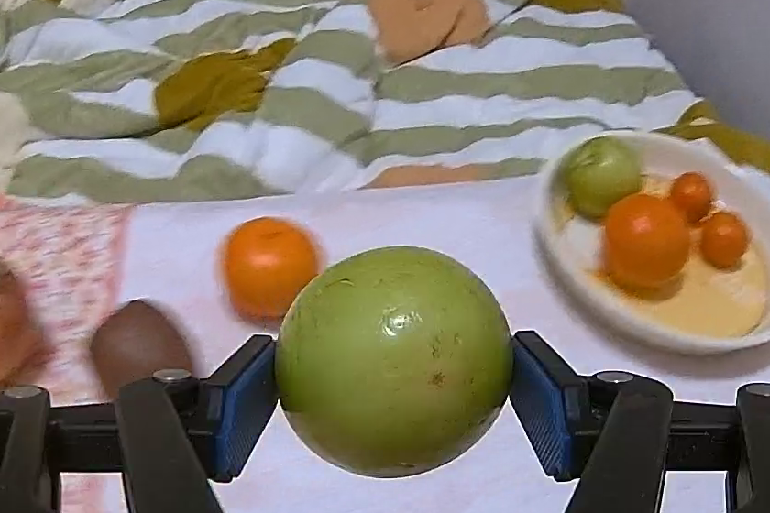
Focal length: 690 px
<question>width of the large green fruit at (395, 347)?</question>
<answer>The estimated width of the large green fruit at (395, 347) is 47 mm.</answer>
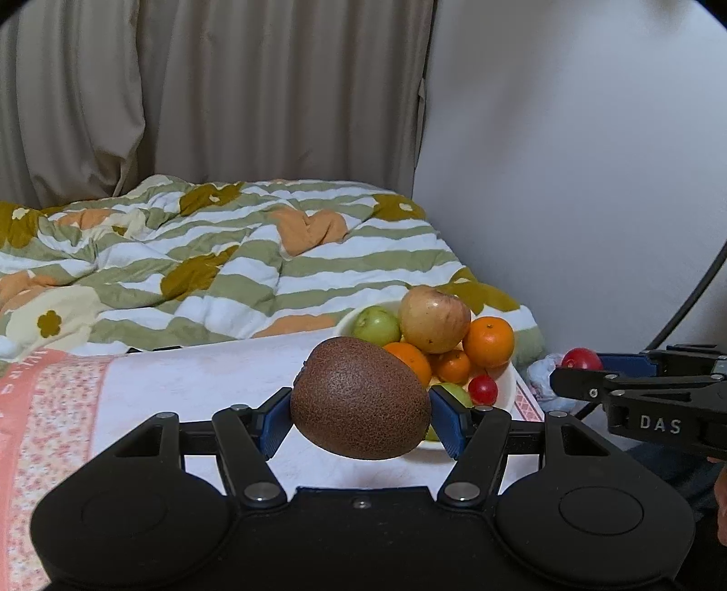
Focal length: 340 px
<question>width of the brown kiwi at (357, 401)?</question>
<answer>The estimated width of the brown kiwi at (357, 401) is 59 mm.</answer>
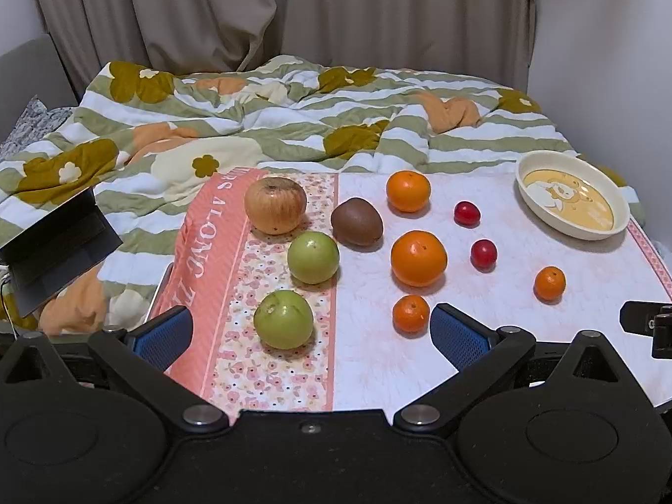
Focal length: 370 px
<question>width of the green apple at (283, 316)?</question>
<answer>The estimated width of the green apple at (283, 316) is 53 mm.</answer>
